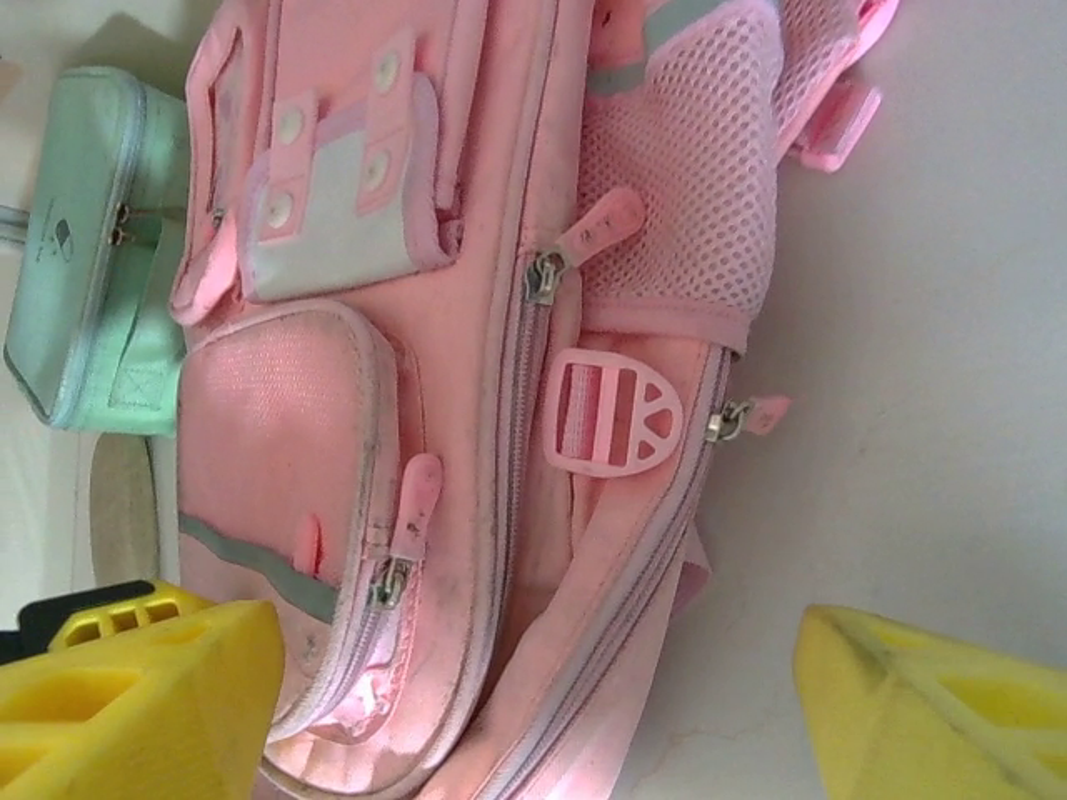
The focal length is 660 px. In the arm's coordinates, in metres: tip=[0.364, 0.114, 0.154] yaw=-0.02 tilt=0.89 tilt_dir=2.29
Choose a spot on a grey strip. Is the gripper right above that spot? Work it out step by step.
Grey strip: pixel (305, 592)
Going straight down, the gripper lands at: (825, 566)
Gap right in the picture ≈ -0.118 m
Gap up in the picture ≈ -0.008 m
Picture right, in the arm's axes = (cos(yaw), sin(yaw)) = (cos(-0.02), sin(-0.02)) = (1.000, -0.020)
Picture up, in the arm's axes = (-sin(yaw), cos(yaw)) = (0.020, 1.000)
Move = gap right × picture right + gap up × picture up = -0.118 × (1.000, -0.020) + (-0.008) × (0.020, 1.000) = (-0.118, -0.006) m
Goal = tip + move = (0.364, 0.114) + (-0.118, -0.006) = (0.246, 0.108) m
Distance to move = √((-0.118)² + (-0.006)²) = 0.118 m
Lined up (within 0.02 m)? 0.118 ≥ 0.02, so no
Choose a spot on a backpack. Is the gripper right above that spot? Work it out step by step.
Backpack: pixel (472, 279)
Going straight down, the gripper lands at: (825, 566)
Gap right in the picture ≈ -0.063 m
Gap up in the picture ≈ 0.080 m
Picture right, in the arm's axes = (cos(yaw), sin(yaw)) = (cos(-0.02), sin(-0.02)) = (1.000, -0.020)
Picture up, in the arm's axes = (-sin(yaw), cos(yaw)) = (0.020, 1.000)
Move = gap right × picture right + gap up × picture up = -0.063 × (1.000, -0.020) + 0.080 × (0.020, 1.000) = (-0.061, 0.081) m
Goal = tip + move = (0.364, 0.114) + (-0.061, 0.081) = (0.303, 0.195) m
Distance to move = √((-0.061)² + 0.081²) = 0.101 m
Lined up (within 0.02 m)? 0.101 ≥ 0.02, so no
